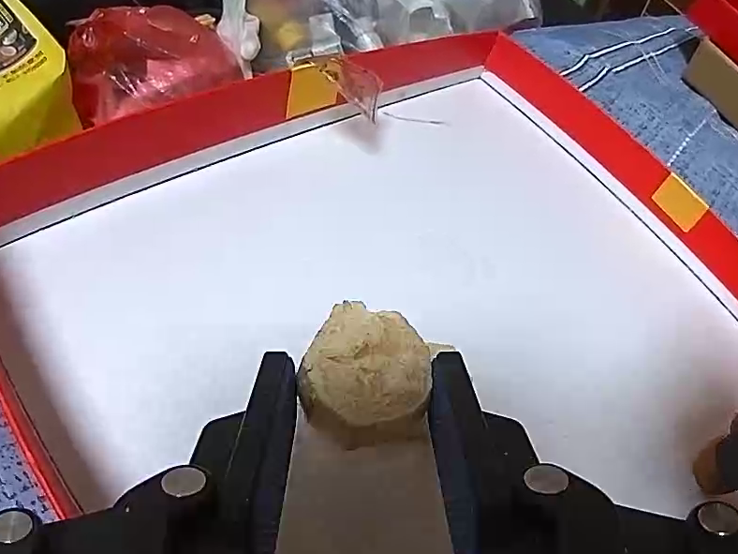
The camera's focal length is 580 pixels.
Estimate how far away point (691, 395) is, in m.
0.19
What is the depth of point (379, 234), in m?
0.19
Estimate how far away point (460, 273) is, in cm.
19.3
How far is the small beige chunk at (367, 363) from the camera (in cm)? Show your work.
True span ≈ 2.8 cm
Edges: (350, 446), (379, 311)
Span in pixels = sqrt((379 - 350)^2 + (446 - 311)^2) = 138 px
Depth = focal length * true span / span in pixels = 580 * 2.8 / 138 = 11.8 cm
